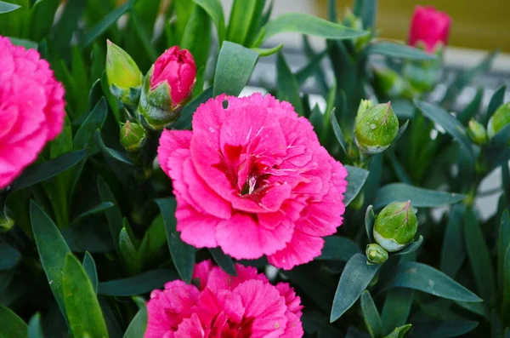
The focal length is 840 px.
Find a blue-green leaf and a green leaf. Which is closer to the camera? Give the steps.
Blue-green leaf: pixel (309, 27), depth ≈ 27.0 cm
Green leaf: pixel (49, 250), depth ≈ 22.3 cm
Depths: 22.3 < 27.0
Closer to the camera: green leaf
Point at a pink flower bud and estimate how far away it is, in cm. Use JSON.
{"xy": [175, 73], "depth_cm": 21.5}
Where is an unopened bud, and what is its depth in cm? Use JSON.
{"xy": [123, 76], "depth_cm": 22.6}
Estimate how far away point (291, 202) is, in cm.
20.7
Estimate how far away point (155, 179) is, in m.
0.249
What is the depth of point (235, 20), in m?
0.282
